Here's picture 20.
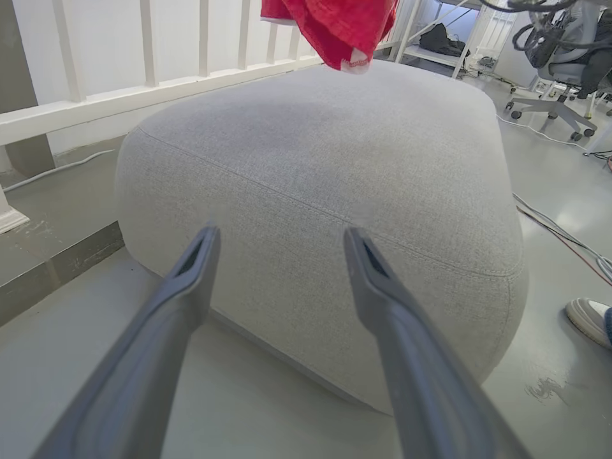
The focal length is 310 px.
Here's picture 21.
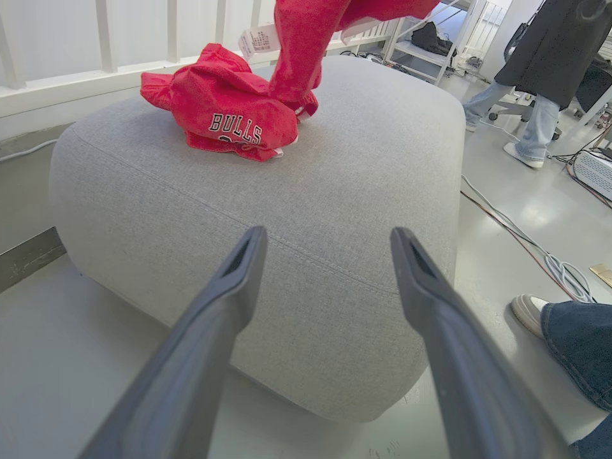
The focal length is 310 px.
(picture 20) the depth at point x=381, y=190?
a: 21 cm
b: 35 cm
b
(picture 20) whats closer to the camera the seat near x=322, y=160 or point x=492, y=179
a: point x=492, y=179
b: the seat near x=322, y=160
b
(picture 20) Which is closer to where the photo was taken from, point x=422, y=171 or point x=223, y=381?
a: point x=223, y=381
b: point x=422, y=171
b
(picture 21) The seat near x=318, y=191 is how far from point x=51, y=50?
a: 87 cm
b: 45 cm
a
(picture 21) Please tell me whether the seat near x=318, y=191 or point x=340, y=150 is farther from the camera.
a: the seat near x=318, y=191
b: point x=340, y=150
b
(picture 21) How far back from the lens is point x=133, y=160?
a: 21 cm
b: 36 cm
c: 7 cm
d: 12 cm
b
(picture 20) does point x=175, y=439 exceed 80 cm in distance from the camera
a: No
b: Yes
a
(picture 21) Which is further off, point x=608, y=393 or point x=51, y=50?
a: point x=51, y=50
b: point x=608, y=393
a
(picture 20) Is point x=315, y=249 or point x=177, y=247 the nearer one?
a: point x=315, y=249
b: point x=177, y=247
a
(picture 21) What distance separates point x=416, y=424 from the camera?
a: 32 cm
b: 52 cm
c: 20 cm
b
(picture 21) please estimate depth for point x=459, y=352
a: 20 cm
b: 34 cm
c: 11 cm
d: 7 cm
d
